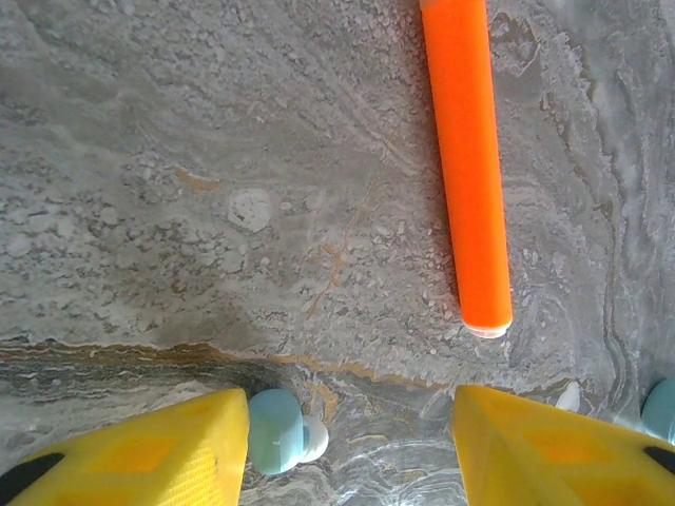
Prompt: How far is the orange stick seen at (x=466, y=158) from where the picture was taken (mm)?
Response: 112 mm.

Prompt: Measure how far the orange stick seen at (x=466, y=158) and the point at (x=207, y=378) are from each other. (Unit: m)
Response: Straight line: 0.089 m.

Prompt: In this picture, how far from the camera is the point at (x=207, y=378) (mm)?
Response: It's 102 mm away.

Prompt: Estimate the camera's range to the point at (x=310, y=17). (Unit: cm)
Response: 9.3 cm.

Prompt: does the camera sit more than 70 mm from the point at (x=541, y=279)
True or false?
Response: True

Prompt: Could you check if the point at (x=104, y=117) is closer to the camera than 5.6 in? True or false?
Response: True

